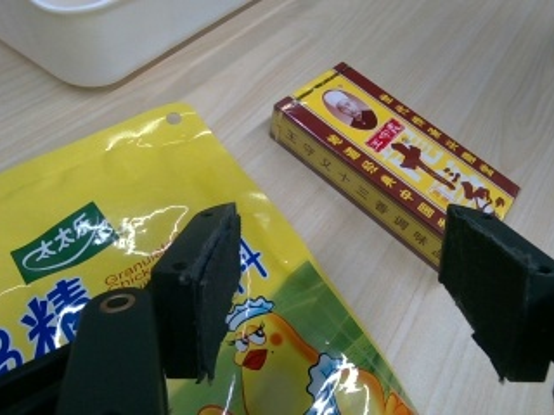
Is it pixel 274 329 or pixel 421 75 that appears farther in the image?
pixel 421 75

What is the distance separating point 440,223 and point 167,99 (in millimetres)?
157

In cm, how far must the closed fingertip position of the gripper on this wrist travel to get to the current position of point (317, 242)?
6.6

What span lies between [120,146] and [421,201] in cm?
13.8

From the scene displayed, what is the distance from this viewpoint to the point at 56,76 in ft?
0.685

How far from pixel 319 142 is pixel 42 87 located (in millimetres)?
147

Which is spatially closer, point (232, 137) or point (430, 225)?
point (430, 225)

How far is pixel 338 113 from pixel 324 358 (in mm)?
120

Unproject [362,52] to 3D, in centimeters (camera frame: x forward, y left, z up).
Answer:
(26.2, -6.1, 11.0)

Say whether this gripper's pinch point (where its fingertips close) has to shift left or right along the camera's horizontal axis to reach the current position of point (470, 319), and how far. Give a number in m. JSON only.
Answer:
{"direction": "right", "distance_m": 0.026}

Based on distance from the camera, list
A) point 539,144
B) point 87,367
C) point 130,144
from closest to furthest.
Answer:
point 87,367
point 130,144
point 539,144

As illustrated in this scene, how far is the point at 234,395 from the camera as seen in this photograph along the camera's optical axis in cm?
11.9

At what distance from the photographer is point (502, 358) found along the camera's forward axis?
2.81 inches

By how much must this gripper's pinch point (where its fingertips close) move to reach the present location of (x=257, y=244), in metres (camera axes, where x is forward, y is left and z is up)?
(0.036, 0.027, -0.007)

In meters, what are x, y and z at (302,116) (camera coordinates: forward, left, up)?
(0.187, -0.013, 0.045)

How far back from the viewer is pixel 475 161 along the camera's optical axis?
0.612 ft

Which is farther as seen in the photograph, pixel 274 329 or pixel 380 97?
pixel 380 97

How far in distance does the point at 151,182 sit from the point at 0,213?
0.055 meters

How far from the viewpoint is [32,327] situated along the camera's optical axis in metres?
0.129

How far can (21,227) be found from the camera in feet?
0.486

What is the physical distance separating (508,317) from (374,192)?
0.108 m

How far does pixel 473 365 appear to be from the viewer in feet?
0.509

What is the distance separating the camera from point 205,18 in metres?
0.233

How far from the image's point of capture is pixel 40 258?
142 mm

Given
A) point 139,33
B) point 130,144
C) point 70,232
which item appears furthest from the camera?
point 139,33

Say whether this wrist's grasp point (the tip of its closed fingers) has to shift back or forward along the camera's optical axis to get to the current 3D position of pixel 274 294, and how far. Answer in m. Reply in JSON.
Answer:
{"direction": "forward", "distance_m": 0.025}

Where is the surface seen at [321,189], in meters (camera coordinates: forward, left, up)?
(0.194, -0.023, 0.009)
